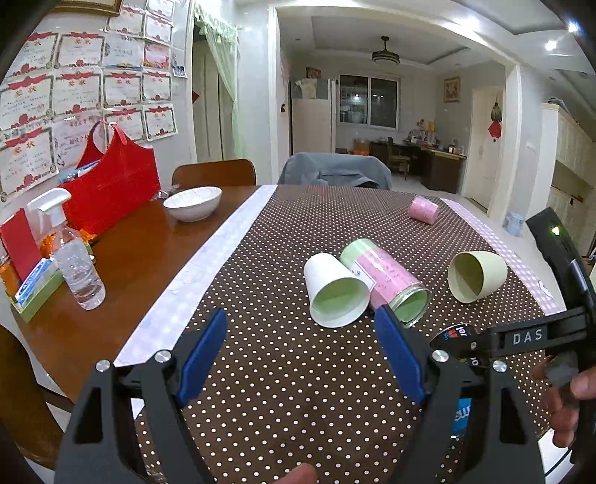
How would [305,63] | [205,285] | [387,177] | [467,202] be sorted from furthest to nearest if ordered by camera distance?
1. [305,63]
2. [467,202]
3. [387,177]
4. [205,285]

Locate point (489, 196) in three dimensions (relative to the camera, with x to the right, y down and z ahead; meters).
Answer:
(3.067, -0.870, 2.686)

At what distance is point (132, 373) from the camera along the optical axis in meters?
0.062

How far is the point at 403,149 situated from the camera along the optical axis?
13.259 ft

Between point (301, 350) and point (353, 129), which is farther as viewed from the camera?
point (353, 129)

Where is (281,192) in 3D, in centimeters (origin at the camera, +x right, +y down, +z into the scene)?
(-6.0, -18.8, 72.7)

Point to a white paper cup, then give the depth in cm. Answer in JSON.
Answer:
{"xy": [335, 290], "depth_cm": 26.9}

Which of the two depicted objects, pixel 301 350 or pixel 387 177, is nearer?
pixel 301 350

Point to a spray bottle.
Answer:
(73,257)

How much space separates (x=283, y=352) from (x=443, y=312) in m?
0.231

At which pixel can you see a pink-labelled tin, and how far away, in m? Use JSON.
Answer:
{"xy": [387, 283], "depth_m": 0.247}

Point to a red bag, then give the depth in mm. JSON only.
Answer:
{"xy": [112, 186], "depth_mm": 540}

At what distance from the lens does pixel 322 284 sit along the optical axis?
24.7 cm

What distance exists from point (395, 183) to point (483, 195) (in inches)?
64.12

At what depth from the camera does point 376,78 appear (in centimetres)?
368.7

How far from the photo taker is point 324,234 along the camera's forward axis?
47.7 cm

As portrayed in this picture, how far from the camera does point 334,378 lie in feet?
0.679

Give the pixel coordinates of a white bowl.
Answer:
(193, 203)

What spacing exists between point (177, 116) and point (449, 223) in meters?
1.491

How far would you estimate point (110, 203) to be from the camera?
21.39 inches

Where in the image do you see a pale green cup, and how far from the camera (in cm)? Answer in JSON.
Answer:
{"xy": [477, 276], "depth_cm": 29.0}

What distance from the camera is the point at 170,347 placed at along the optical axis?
229 mm

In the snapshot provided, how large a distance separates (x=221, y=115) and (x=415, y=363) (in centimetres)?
248.2
